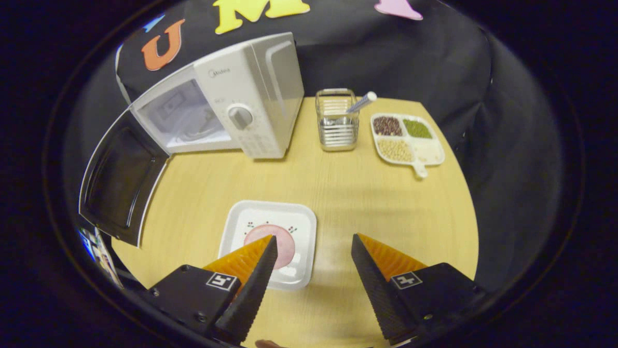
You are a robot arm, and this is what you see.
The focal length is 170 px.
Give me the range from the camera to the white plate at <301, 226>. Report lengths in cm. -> Approximately 23.3 cm.
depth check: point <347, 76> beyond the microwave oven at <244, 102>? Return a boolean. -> true
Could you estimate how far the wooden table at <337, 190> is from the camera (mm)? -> Close to 264 mm.
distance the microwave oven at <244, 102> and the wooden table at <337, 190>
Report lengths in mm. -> 206 mm or so.
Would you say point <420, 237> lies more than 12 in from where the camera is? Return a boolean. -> false
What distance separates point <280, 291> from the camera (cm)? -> 17.6 cm.
